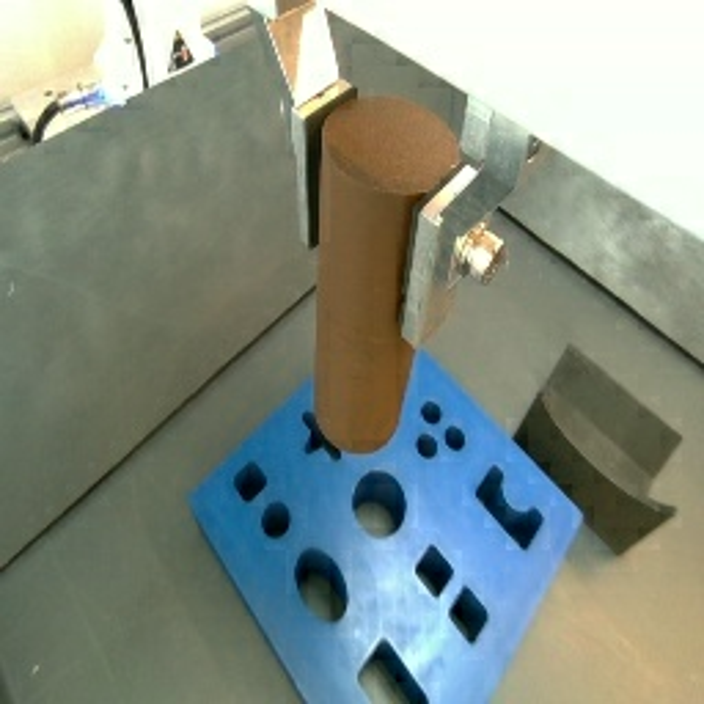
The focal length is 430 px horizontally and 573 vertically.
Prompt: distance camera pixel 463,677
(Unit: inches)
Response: 11.5 in.

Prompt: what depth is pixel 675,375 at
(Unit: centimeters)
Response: Somewhere near 49.0 cm.

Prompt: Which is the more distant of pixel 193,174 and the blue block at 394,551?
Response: Pixel 193,174, by depth.

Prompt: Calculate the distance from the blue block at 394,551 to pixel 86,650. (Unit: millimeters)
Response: My estimate is 245 mm.

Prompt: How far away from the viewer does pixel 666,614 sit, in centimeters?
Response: I'd estimate 36.8 cm.

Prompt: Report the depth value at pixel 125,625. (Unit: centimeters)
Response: It's roughly 34.0 cm from the lens.

